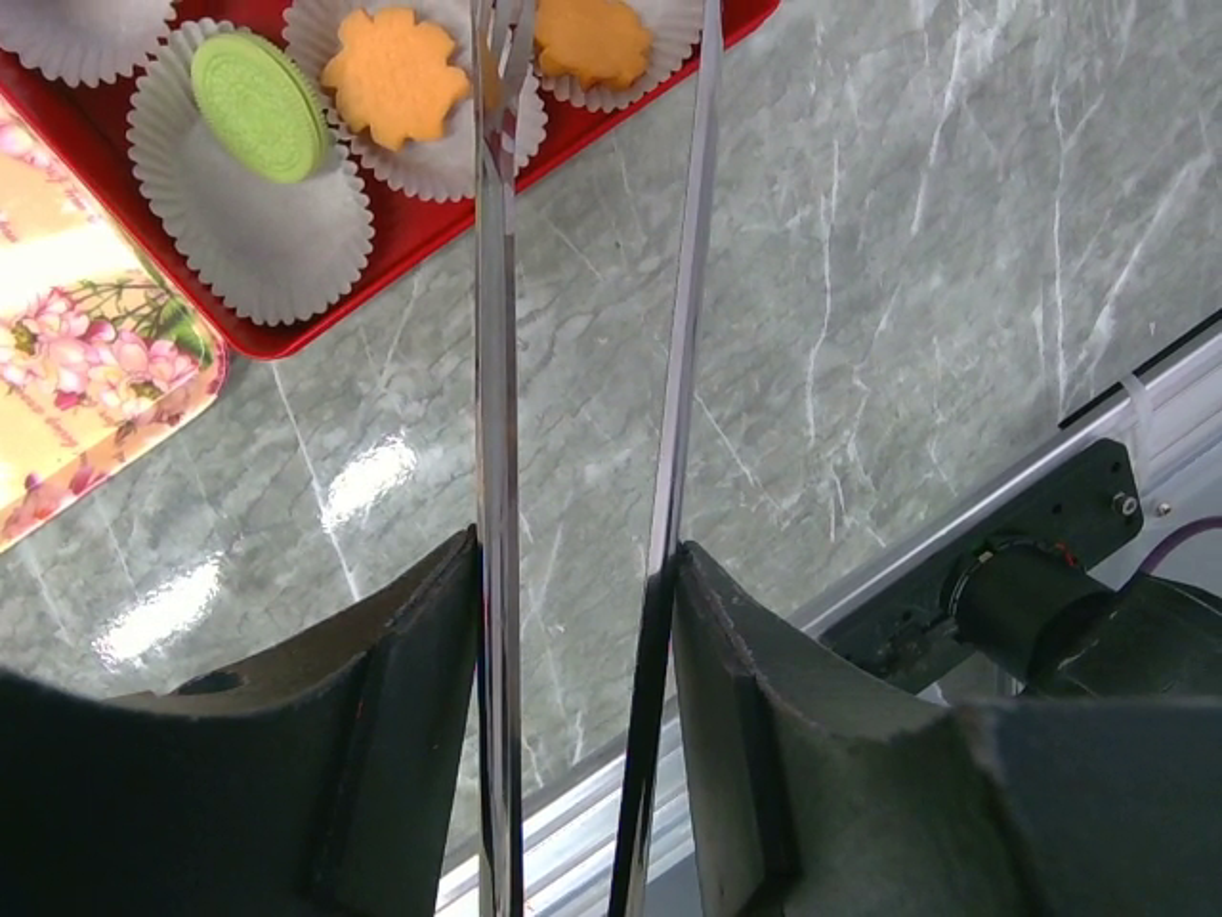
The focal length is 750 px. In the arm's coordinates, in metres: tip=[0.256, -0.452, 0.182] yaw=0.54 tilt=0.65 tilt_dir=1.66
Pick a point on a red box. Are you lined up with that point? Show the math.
Red box: pixel (83, 123)
Where the gripper would land if lowered vertically: (578, 551)
Gap right in the image ≈ -0.111 m
Gap up in the image ≈ 0.090 m
Image right, in the arm's axes = (cos(yaw), sin(yaw)) = (cos(0.54), sin(0.54)) = (0.858, 0.514)
Image up, in the arm's axes = (-sin(yaw), cos(yaw)) = (-0.514, 0.858)
Move = gap right * image right + gap up * image up = -0.111 * (0.858, 0.514) + 0.090 * (-0.514, 0.858) = (-0.141, 0.020) m
Goal = tip + move = (0.256, -0.452) + (-0.141, 0.020) = (0.115, -0.432) m
Length of the move = sqrt((-0.141)^2 + 0.020^2) = 0.142 m
Lined up (within 0.02 m)? 0.142 >= 0.02, so no
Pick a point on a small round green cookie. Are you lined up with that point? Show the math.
Small round green cookie: pixel (256, 104)
Where the gripper would land if lowered vertically: (578, 551)
Gap right in the image ≈ -0.063 m
Gap up in the image ≈ 0.097 m
Image right, in the arm's axes = (cos(yaw), sin(yaw)) = (cos(0.54), sin(0.54)) = (0.858, 0.514)
Image up, in the arm's axes = (-sin(yaw), cos(yaw)) = (-0.514, 0.858)
Move = gap right * image right + gap up * image up = -0.063 * (0.858, 0.514) + 0.097 * (-0.514, 0.858) = (-0.104, 0.051) m
Goal = tip + move = (0.256, -0.452) + (-0.104, 0.051) = (0.152, -0.401) m
Length of the move = sqrt((-0.104)^2 + 0.051^2) = 0.116 m
Lined up (within 0.02 m)? 0.116 >= 0.02, so no
